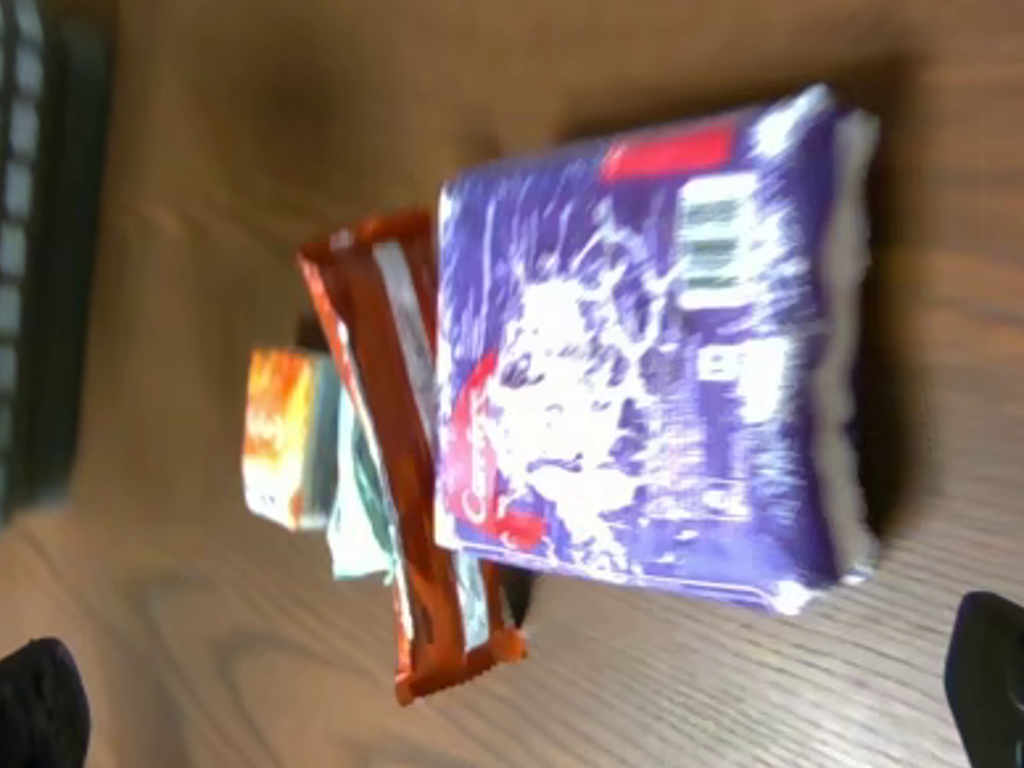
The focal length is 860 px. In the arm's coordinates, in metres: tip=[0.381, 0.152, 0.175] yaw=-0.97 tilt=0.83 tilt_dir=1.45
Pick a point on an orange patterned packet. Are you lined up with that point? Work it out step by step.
Orange patterned packet: pixel (368, 270)
Spot straight below the gripper: (918, 545)
Offset right in the picture ≈ -0.157 m
Offset up in the picture ≈ 0.087 m
Picture right, in the arm's axes = (cos(yaw), sin(yaw)) = (cos(-0.97), sin(-0.97)) = (0.565, -0.825)
Picture up, in the arm's axes = (-sin(yaw), cos(yaw)) = (0.825, 0.565)
Move = offset right × picture right + offset up × picture up = -0.157 × (0.565, -0.825) + 0.087 × (0.825, 0.565) = (-0.017, 0.179) m
New position = tip + move = (0.381, 0.152) + (-0.017, 0.179) = (0.364, 0.331) m
Distance to move = √((-0.017)² + 0.179²) = 0.180 m
Lined up (within 0.02 m)? 0.180 ≥ 0.02, so no
